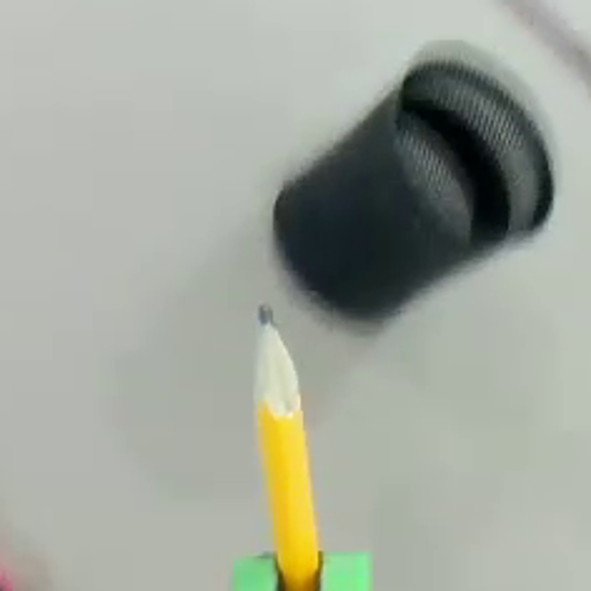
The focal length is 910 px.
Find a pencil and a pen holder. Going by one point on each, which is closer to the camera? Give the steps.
Pencil: pixel (284, 449), depth ≈ 13.9 cm
Pen holder: pixel (401, 219), depth ≈ 34.3 cm
Compare the depths: 13.9 < 34.3
Closer to the camera: pencil
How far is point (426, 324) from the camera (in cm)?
44.1
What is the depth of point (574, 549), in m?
0.450
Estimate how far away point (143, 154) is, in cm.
39.2
